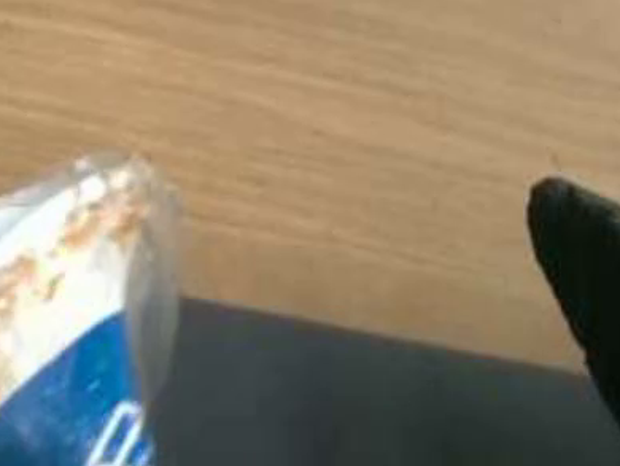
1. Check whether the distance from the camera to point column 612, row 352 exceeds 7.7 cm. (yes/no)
yes
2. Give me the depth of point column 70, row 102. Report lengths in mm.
Looks like 290 mm.
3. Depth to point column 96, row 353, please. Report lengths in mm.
Depth: 141 mm.
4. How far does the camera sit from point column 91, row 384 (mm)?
It's about 138 mm away.
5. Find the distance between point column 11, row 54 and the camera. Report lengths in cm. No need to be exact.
Looks like 29 cm.
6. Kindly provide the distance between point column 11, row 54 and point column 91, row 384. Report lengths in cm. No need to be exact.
About 19 cm.
